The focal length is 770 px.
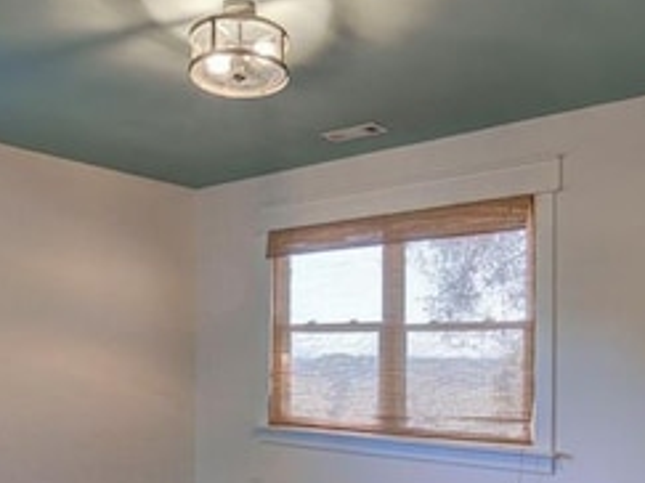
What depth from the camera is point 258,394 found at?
16.4 ft

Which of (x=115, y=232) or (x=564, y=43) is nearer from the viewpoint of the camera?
(x=564, y=43)

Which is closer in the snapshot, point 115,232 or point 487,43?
point 487,43

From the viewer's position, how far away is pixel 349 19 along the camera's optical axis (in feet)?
9.43

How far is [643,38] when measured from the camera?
3.00m

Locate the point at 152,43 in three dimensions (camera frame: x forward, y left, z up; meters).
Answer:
(3.12, 0.65, 0.73)

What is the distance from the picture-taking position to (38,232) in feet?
15.4

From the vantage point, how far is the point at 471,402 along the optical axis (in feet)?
13.1

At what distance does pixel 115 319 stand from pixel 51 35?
2356 millimetres

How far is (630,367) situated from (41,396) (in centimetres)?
331

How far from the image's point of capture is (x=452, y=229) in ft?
13.7

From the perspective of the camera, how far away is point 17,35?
3.06 metres

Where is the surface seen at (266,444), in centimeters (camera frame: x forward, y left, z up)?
(492, 37, -135)

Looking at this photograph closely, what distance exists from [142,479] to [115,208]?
180cm

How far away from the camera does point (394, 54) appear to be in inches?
125

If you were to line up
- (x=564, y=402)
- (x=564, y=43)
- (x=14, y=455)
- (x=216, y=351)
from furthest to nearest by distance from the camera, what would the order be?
(x=216, y=351) > (x=14, y=455) > (x=564, y=402) > (x=564, y=43)

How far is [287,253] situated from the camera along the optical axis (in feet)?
16.3

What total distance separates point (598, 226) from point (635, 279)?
312mm

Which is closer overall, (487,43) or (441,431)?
(487,43)

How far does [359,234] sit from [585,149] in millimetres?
1386

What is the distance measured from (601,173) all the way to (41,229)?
3.17 metres

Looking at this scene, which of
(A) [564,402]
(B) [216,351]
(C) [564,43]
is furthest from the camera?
(B) [216,351]

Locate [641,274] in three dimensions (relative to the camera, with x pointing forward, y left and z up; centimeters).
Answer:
(350, -145, -17)
